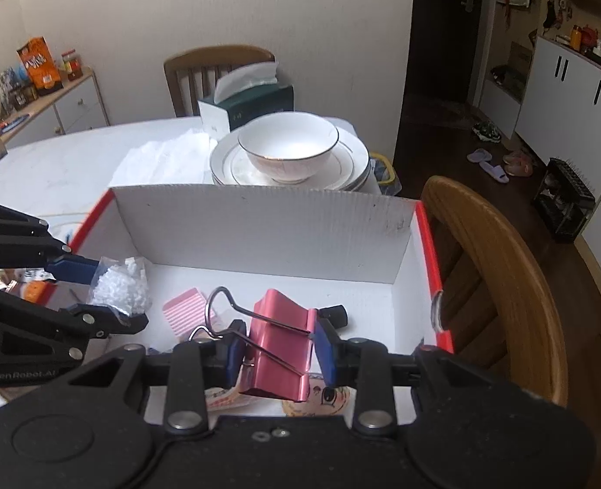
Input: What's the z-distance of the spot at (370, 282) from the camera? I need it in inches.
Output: Estimated at 12.6 in.
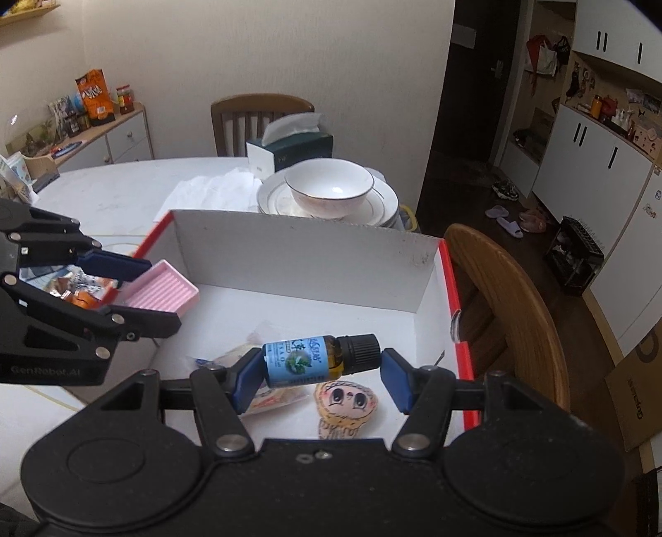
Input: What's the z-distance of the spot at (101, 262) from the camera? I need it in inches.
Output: Estimated at 6.3 in.
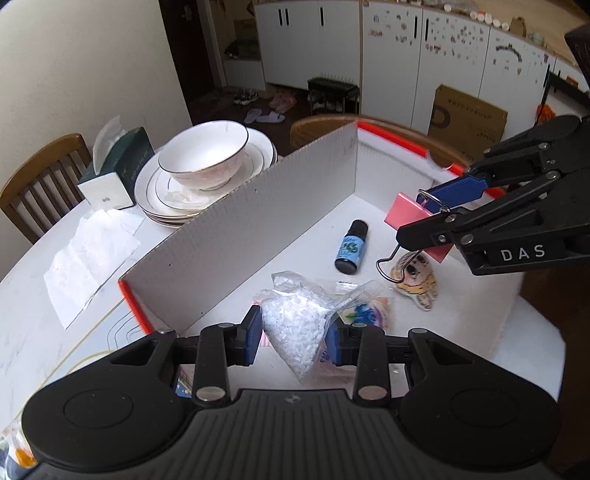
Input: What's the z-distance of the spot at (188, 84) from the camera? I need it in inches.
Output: Estimated at 94.9 in.
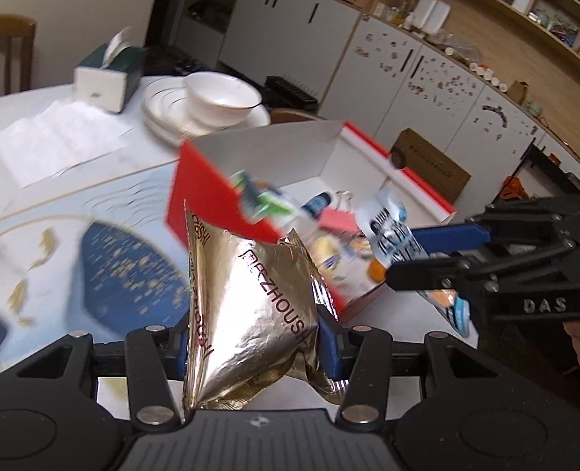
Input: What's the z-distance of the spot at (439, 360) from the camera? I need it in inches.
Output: Estimated at 3.2 in.
